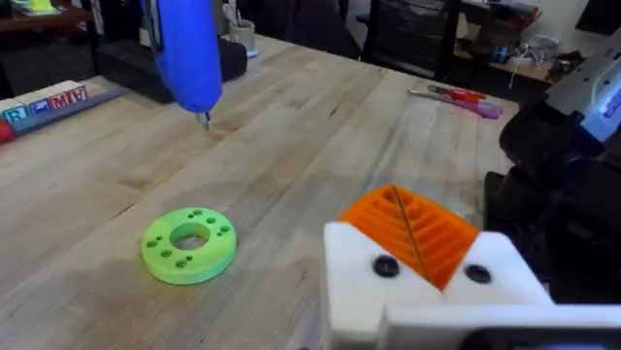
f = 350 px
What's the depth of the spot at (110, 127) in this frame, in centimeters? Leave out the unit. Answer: 52.7
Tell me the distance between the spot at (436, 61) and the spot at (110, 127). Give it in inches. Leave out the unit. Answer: 62.3
